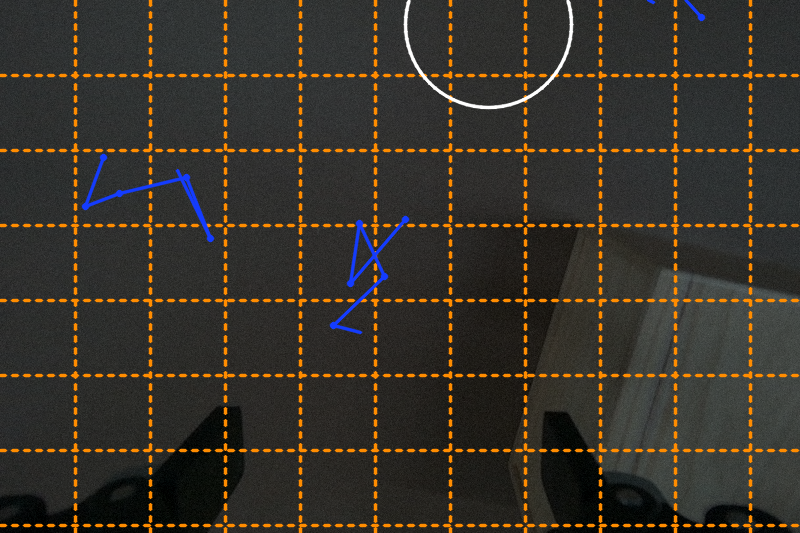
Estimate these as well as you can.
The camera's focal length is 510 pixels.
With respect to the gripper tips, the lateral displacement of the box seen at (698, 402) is 10 inches right.
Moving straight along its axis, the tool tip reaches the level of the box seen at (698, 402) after 11 inches.
